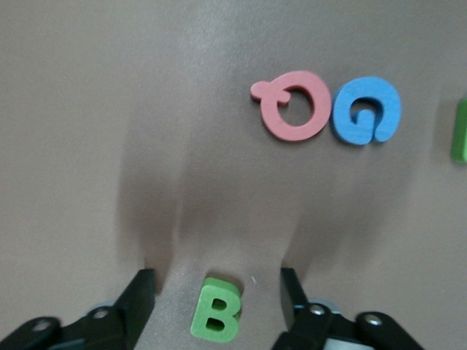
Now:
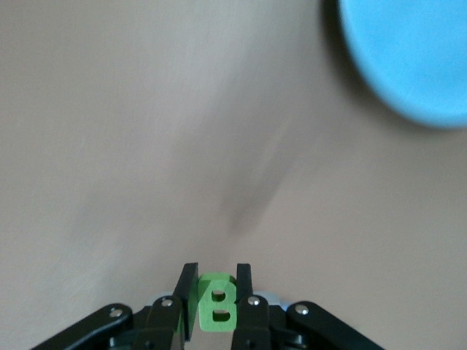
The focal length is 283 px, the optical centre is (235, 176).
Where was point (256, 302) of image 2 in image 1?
on the gripper
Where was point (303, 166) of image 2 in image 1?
out of view
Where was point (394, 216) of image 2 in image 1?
out of view
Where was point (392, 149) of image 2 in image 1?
out of view
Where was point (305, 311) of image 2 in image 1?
on the gripper
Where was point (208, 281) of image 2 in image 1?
moved
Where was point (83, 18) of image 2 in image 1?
out of view
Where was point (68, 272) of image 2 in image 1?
[16, 112]
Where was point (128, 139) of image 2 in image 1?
out of view
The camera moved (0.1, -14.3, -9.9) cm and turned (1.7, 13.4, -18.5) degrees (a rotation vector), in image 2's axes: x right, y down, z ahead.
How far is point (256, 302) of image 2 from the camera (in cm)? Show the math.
Match in image 1: it moves with the camera, so can't triangulate
Depth: about 11.5 cm
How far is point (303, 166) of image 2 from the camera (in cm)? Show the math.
Match in image 1: out of view, so can't triangulate
Depth: about 23.4 cm
